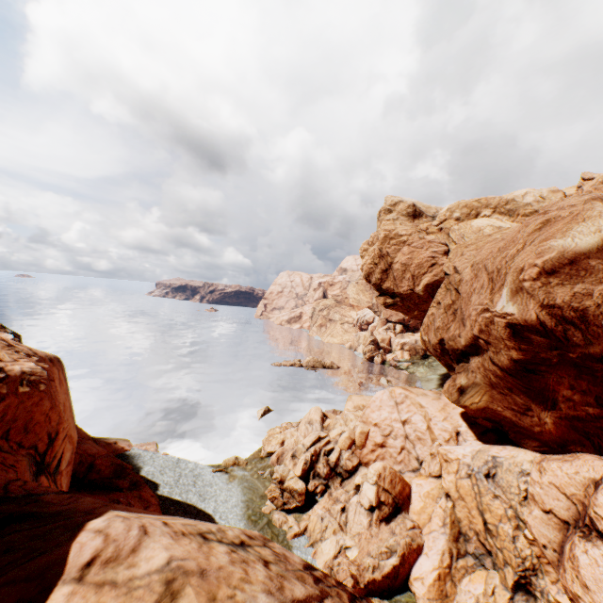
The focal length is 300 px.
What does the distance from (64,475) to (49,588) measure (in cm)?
1889

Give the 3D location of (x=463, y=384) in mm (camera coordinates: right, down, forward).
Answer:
(11707, 6041, 21844)

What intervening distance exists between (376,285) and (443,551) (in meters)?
45.9

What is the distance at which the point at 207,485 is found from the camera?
1093 inches

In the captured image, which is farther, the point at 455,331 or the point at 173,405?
the point at 173,405

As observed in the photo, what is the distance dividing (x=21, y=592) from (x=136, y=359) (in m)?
72.3

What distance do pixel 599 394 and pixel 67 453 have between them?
30582mm

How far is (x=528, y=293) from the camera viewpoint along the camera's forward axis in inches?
618

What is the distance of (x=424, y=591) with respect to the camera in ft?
63.3

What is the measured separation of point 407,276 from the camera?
177 feet

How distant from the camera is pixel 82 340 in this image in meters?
78.9

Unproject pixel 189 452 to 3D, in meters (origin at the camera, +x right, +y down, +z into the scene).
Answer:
(-12.75, 17.27, 34.44)

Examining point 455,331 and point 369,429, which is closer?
point 455,331

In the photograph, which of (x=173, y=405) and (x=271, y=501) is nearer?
(x=271, y=501)

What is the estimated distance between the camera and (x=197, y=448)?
35.5m

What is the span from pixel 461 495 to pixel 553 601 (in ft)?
20.0

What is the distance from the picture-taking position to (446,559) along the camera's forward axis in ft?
66.5

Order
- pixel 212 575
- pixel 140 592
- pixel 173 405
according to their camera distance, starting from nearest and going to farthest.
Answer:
pixel 140 592
pixel 212 575
pixel 173 405

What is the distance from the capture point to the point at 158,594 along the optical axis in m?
3.96

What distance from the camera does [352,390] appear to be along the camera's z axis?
61281 millimetres

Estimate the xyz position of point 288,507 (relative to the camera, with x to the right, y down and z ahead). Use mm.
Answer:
(-1076, 17412, 25500)

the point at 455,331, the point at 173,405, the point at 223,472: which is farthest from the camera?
the point at 173,405

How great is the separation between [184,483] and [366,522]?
16.3 metres
